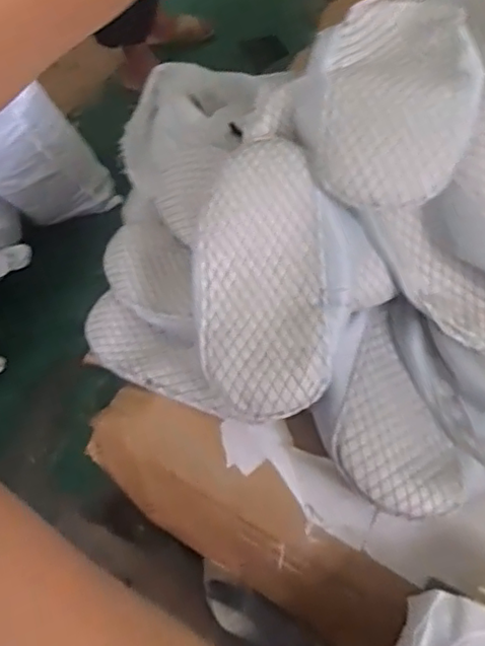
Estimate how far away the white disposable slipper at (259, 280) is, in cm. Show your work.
Edge pixels: (266, 139), (264, 421)
Real span across the view: about 34.1 cm
Span in the image = sqrt((266 - 264)^2 + (421 - 139)^2) = 282 px
Focal length: about 620 px
Depth = focal length * real span / span in the image = 620 * 34.1 / 282 = 75.0 cm
